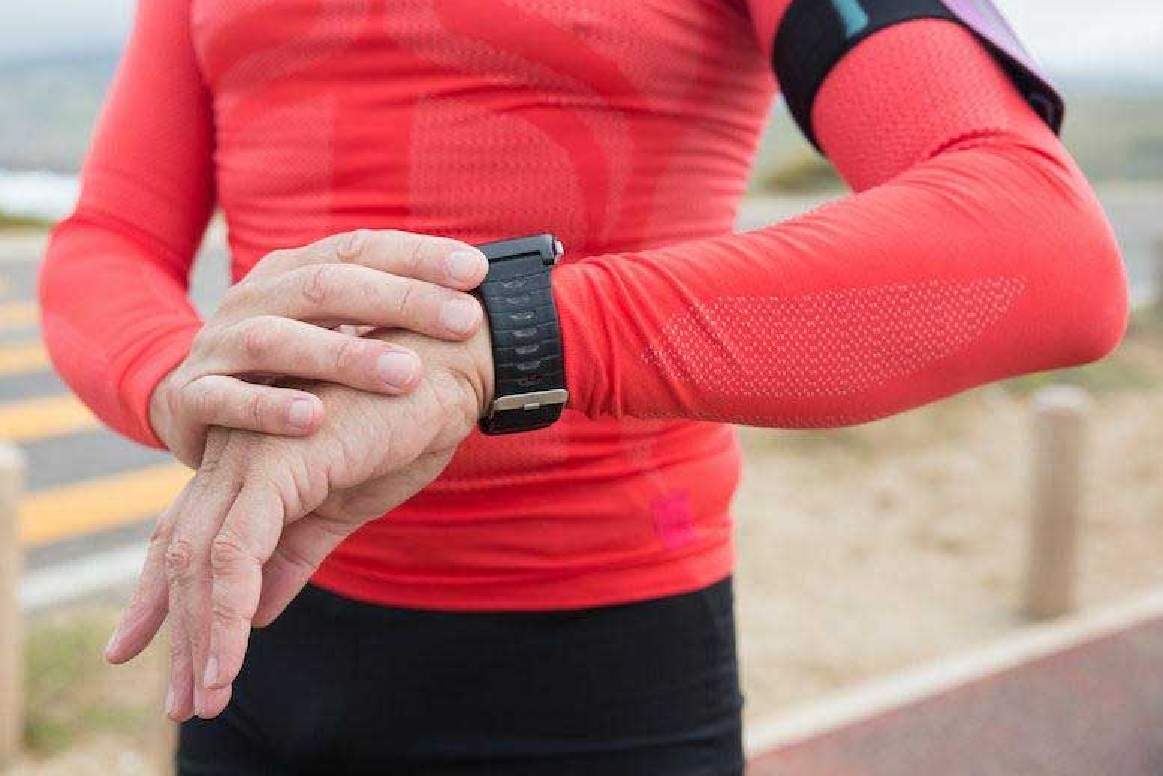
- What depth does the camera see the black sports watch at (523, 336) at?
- 724 millimeters
